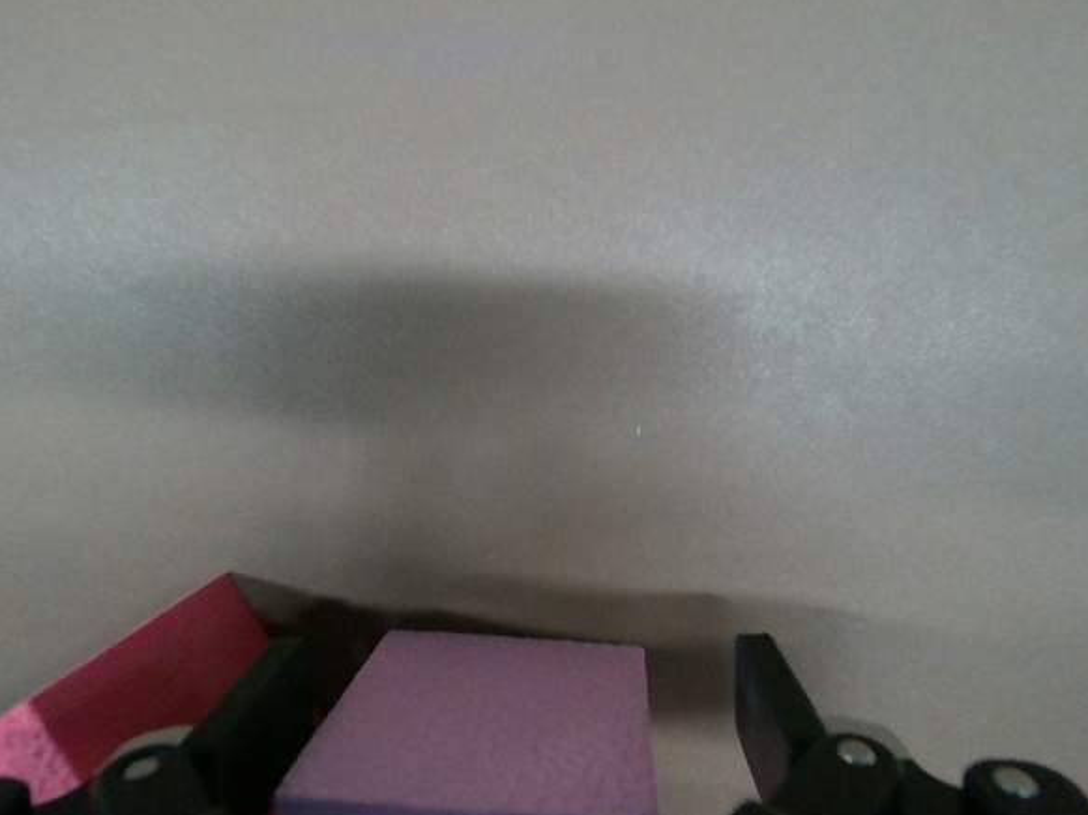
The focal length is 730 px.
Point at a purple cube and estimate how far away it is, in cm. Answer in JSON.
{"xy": [476, 744], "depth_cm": 12.7}
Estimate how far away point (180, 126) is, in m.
0.164
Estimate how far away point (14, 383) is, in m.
0.170
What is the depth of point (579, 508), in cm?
16.5
